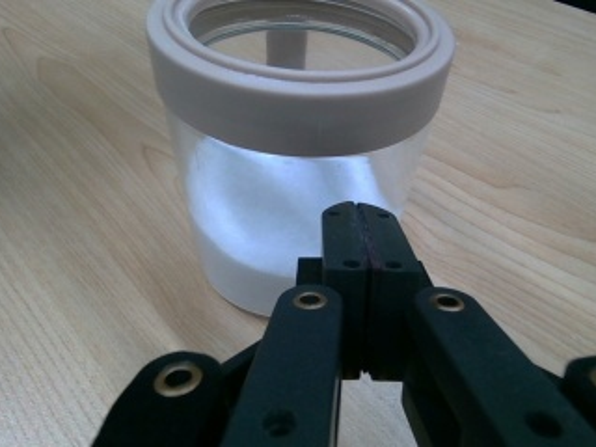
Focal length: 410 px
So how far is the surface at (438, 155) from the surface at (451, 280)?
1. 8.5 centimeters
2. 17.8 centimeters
1. 8.5 centimeters
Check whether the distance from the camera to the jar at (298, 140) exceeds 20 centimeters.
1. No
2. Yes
1. No
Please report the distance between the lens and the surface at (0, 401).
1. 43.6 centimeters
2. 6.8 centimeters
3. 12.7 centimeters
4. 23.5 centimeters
3. 12.7 centimeters
